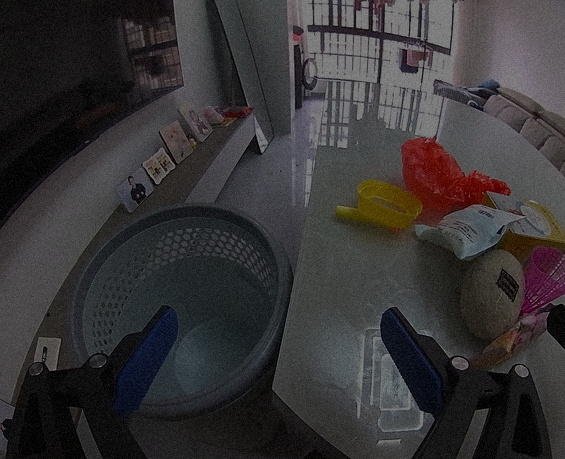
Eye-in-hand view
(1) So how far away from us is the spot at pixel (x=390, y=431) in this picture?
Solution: From where the picture was taken, the spot at pixel (x=390, y=431) is about 0.111m away.
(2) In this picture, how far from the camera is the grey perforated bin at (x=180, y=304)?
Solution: The range from the camera to the grey perforated bin at (x=180, y=304) is 0.398m.
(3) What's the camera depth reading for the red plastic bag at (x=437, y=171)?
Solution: The camera depth at the red plastic bag at (x=437, y=171) is 0.235m.
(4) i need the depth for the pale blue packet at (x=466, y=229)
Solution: From the viewpoint of this photo, the pale blue packet at (x=466, y=229) is 0.164m away.
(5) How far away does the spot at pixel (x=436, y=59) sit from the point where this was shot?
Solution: The distance between the lens and the spot at pixel (x=436, y=59) is 2.661m.
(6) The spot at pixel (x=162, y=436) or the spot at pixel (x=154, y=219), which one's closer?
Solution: Between the spot at pixel (x=154, y=219) and the spot at pixel (x=162, y=436), the lens is nearest to the spot at pixel (x=154, y=219).
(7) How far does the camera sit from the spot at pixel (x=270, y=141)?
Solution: The distance from the camera to the spot at pixel (x=270, y=141) is 2.201m.
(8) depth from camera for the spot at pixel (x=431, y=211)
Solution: The spot at pixel (x=431, y=211) appears at a camera distance of 0.268m.
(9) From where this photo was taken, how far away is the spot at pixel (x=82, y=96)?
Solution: From where the picture was taken, the spot at pixel (x=82, y=96) is about 0.534m away.
